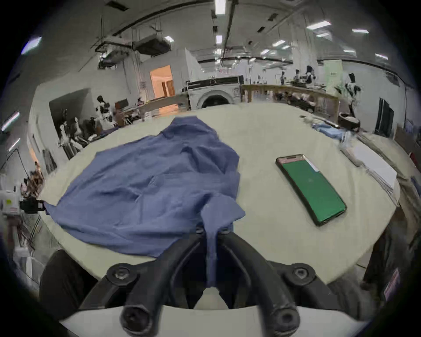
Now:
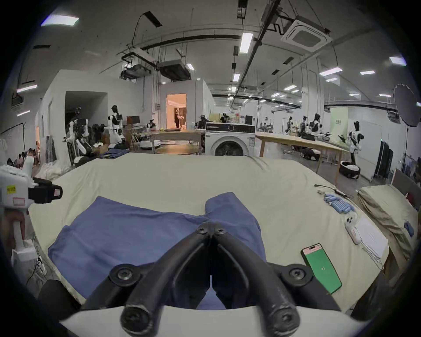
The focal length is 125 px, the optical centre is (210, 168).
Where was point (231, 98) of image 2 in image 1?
[219, 61]
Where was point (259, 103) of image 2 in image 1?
[249, 62]
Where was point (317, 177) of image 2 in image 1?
[304, 111]
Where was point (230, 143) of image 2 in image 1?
[216, 98]
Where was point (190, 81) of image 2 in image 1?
[172, 52]
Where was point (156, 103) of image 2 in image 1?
[140, 81]
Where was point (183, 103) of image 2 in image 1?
[169, 76]
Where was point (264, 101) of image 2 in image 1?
[254, 59]
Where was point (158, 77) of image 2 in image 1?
[137, 56]
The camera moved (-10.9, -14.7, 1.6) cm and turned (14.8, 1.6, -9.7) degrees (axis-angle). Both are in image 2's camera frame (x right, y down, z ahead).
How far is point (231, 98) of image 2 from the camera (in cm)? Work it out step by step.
In image 1: (219, 61)
Lens distortion: too large to triangulate
Depth ≈ 697.2 cm
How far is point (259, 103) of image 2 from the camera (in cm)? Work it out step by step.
In image 1: (249, 62)
Lens distortion: too large to triangulate
Depth ≈ 661.1 cm
